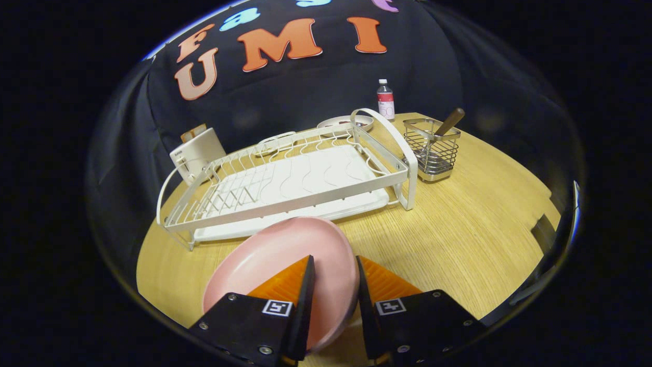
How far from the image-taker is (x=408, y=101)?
659 mm

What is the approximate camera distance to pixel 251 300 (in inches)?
2.44

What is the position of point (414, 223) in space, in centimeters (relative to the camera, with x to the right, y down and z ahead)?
(11.9, 6.1, 20.1)

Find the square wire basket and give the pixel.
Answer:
[432, 151]

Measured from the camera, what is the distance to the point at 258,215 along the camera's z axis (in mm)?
185

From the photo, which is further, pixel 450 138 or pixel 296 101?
pixel 296 101

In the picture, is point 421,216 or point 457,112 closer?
point 457,112

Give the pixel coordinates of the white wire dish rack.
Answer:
(286, 177)

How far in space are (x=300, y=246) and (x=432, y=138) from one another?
0.796ft

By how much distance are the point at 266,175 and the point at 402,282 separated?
0.379 m

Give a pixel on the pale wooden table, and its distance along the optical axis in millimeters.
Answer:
[463, 235], 159 millimeters

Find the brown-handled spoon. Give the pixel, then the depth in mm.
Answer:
(449, 121), 166 mm

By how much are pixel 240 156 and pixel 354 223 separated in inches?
12.41

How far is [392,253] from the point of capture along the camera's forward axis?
172mm

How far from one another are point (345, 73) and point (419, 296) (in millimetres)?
785

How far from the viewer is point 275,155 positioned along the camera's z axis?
49.1 cm

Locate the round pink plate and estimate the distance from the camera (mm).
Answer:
[278,263], 171 mm

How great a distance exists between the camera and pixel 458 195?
8.68 inches

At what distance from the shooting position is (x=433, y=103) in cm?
64.2

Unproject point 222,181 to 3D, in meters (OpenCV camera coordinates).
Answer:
(-0.290, -0.008, 0.414)

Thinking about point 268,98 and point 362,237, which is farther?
point 268,98

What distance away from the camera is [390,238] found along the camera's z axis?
19.2cm
